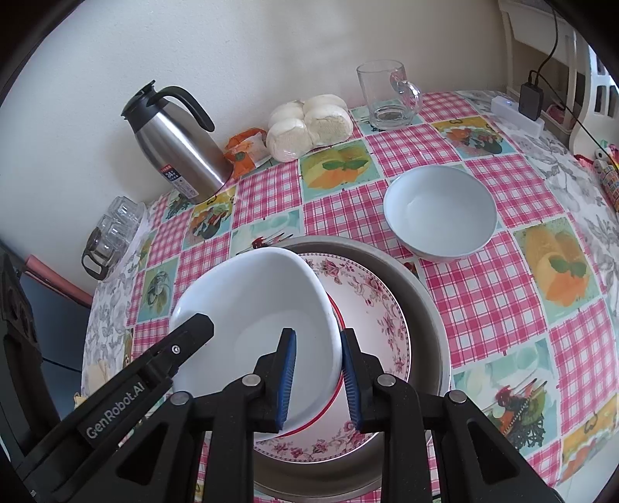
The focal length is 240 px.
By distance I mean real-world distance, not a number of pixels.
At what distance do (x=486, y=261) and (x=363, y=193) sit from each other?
184 millimetres

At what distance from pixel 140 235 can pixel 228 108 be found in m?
0.407

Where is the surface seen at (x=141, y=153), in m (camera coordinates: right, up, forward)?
(-0.478, 0.331, 0.470)

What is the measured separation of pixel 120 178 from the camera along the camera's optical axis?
0.513m

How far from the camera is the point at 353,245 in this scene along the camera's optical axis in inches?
8.08

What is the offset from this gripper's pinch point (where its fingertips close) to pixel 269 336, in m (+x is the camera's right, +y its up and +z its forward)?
(-0.033, -0.009, 0.035)

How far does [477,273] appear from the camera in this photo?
0.684 feet

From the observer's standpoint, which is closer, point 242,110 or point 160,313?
point 160,313

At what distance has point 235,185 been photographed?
0.431 metres

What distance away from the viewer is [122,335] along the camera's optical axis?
1.249 feet

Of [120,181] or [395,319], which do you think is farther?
[120,181]

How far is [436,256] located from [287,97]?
485 millimetres

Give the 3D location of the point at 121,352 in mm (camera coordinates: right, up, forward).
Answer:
(-407, -169, 360)

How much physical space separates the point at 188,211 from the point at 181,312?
404 millimetres

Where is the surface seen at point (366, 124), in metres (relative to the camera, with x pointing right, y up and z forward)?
(0.101, 0.283, 0.382)

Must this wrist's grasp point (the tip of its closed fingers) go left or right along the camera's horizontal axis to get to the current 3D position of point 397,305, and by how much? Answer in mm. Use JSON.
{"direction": "right", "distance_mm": 62}

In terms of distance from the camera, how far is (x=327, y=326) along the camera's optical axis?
0.372 feet

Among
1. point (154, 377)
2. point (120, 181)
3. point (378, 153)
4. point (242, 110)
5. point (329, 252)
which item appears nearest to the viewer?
point (154, 377)

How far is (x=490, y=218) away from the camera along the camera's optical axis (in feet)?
0.580

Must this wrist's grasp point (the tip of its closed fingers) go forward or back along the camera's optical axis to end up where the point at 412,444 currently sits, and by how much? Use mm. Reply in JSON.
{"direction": "back", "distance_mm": 81}

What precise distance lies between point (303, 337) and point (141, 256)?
1.716ft

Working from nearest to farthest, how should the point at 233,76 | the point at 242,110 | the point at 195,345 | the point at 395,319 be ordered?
the point at 195,345
the point at 395,319
the point at 233,76
the point at 242,110

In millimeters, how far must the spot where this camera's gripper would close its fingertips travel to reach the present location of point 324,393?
40

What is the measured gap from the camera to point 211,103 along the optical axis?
0.408 metres

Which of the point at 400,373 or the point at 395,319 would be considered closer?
the point at 400,373

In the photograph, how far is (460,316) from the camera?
0.199m

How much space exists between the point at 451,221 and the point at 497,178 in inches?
5.44
